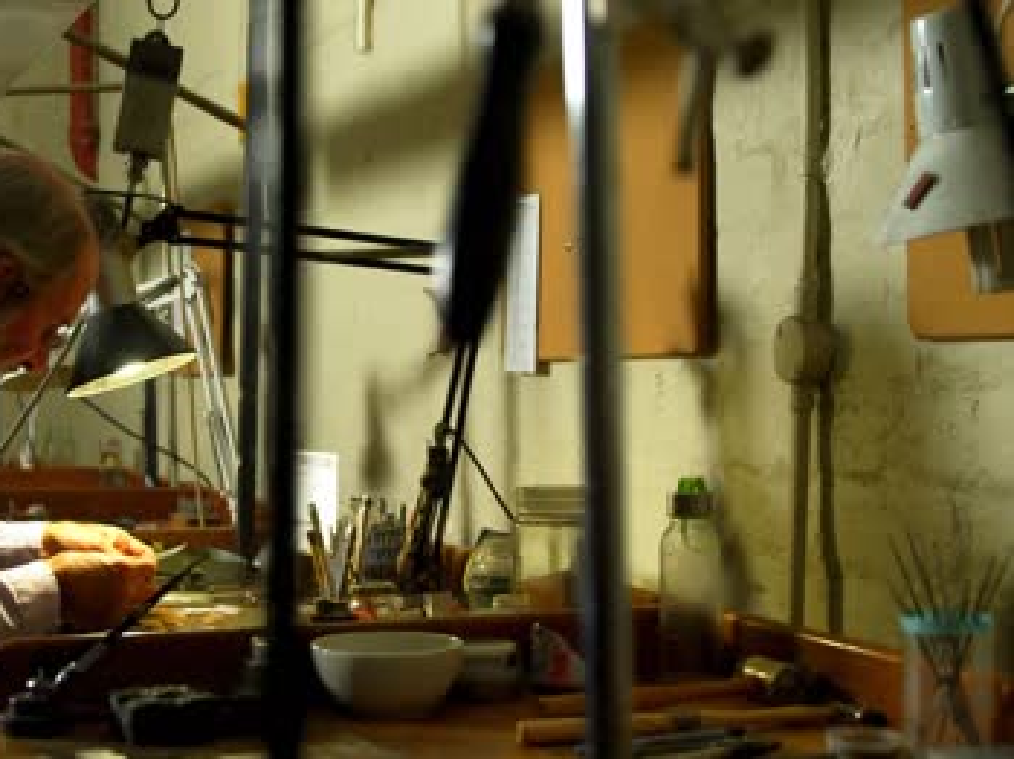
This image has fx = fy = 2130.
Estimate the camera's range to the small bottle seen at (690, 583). 2.11 m
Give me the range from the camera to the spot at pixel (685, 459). 2.30 m
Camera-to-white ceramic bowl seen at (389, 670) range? 1.89 m
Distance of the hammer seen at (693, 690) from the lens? 1.92 m
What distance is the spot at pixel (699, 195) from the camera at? 2.24 m
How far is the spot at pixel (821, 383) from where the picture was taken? 2.09 m
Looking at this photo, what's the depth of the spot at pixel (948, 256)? 1.92 m
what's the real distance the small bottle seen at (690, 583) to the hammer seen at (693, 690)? 0.20 m
